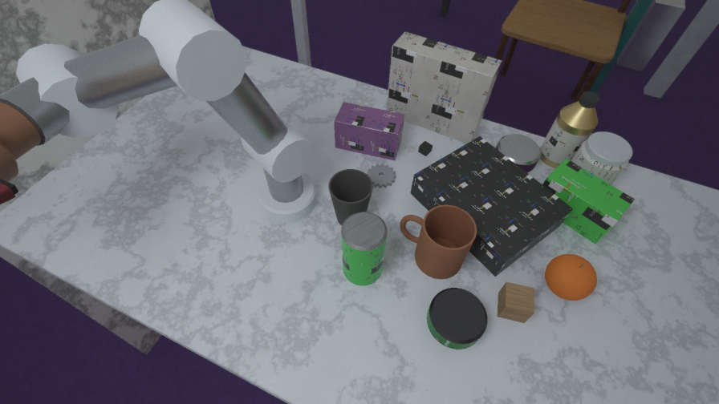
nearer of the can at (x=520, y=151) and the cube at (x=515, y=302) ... the cube
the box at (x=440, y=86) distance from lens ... 763 mm
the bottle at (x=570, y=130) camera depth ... 722 mm
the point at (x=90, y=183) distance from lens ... 754 mm
